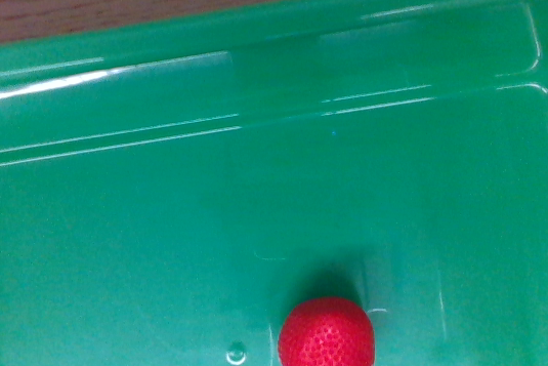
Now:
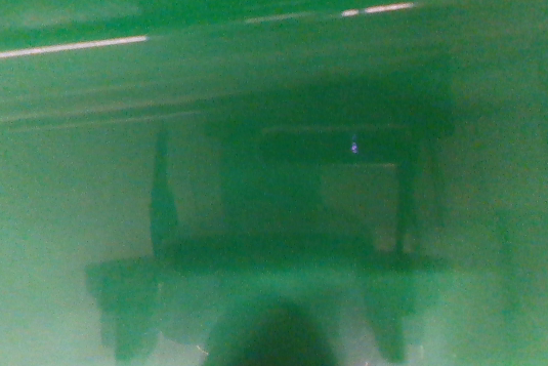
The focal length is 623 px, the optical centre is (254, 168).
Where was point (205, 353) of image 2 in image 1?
[281, 313]
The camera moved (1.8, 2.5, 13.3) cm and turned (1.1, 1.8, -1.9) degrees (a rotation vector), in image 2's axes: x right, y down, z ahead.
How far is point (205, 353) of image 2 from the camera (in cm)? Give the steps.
In image 1: (281, 313)
Lens distortion: small
Without the rotation = (281, 313) rotated by (-1.1, -1.8, 1.9) degrees = (256, 326)
Disparity in x = 256 − 205 = 51 px
Pixels from centre = 256 − 254 = 2 px
Depth = (focal length × move right − pixels from centre × move ahead) / disparity = (623 × 1.8 − 2 × 13.3) / 51 = (1121.4 − 26.6) / 51 = 1094.8 / 51 = 21.5 cm
